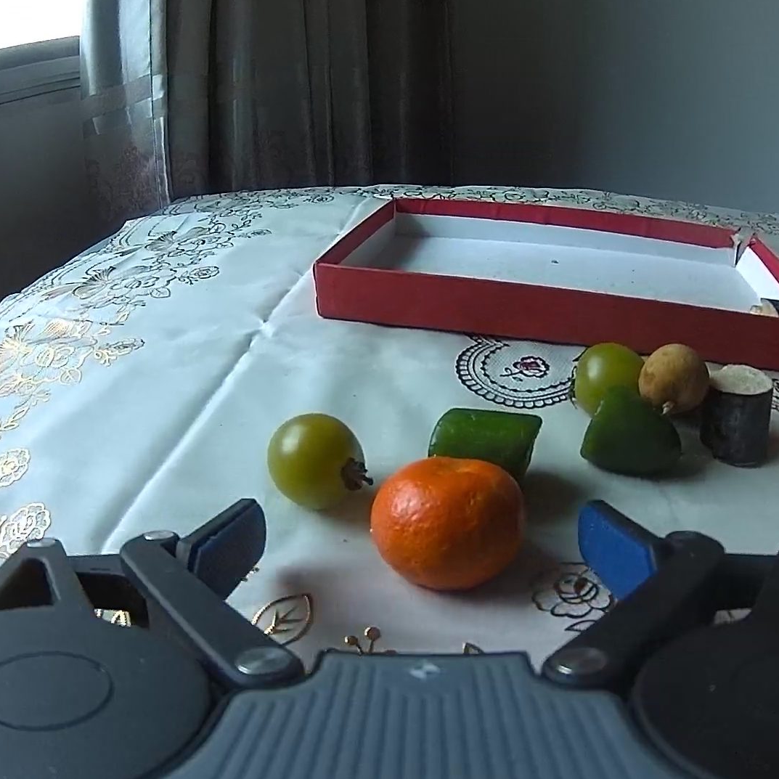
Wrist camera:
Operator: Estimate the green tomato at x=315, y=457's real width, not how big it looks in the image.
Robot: Roughly 3.2 cm.
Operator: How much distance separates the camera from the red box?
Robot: Its depth is about 42.6 cm.
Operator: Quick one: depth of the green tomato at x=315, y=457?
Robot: Approximately 17.4 cm.
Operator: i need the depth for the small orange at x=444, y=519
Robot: Close to 13.8 cm.
